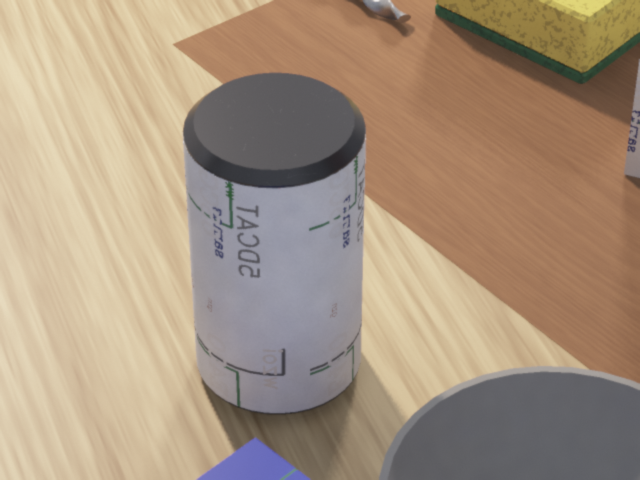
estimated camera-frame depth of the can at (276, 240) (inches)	25.7
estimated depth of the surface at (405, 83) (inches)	34.8
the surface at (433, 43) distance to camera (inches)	35.8
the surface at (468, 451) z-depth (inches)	26.7
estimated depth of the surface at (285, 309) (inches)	26.6
